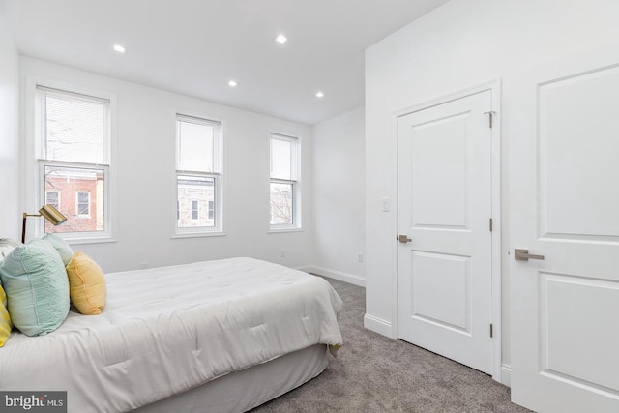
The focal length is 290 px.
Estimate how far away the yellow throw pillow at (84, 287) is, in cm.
153.6
